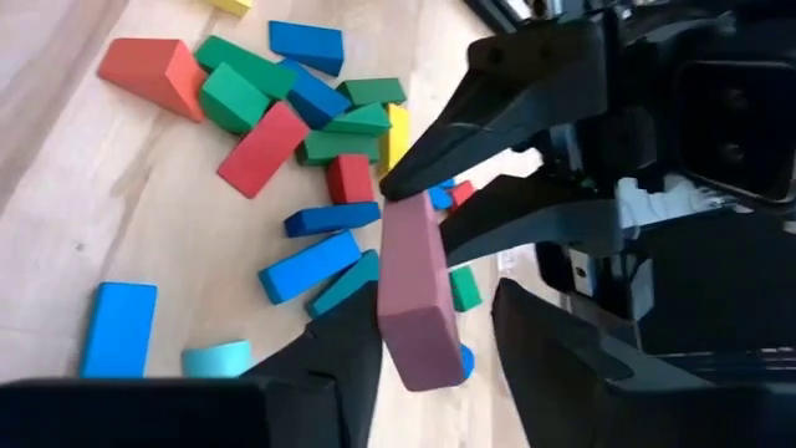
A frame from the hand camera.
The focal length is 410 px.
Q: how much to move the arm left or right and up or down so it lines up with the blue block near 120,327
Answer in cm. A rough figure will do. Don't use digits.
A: fifteen centimetres left; six centimetres down
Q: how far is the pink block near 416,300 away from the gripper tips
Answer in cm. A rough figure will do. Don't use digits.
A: two centimetres
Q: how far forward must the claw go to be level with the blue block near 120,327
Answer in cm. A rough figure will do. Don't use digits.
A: seven centimetres
